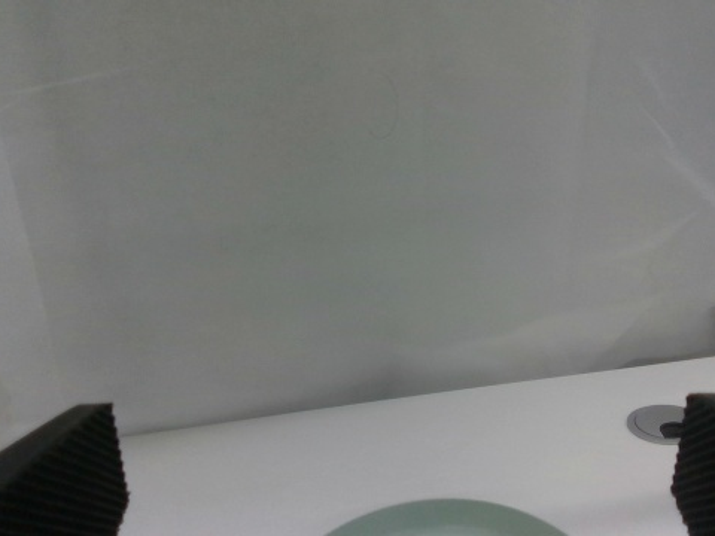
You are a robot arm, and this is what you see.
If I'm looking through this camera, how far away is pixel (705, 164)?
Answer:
606 mm
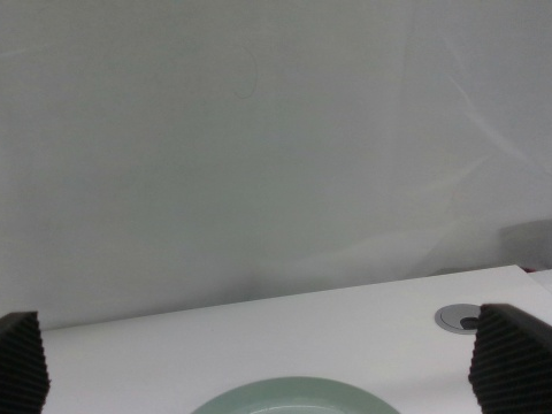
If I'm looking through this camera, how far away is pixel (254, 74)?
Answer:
558 mm
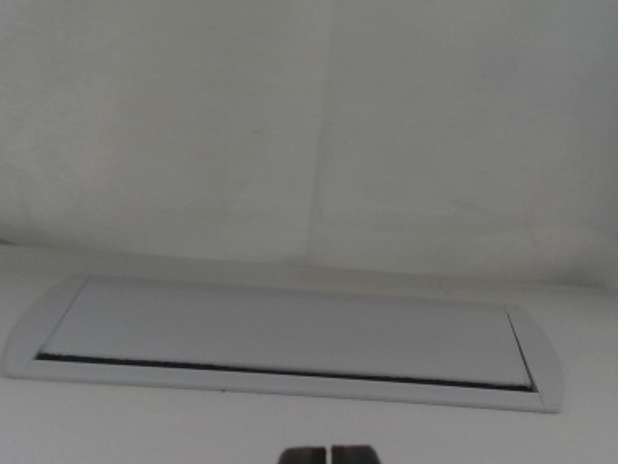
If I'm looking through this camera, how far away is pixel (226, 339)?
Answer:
475 mm
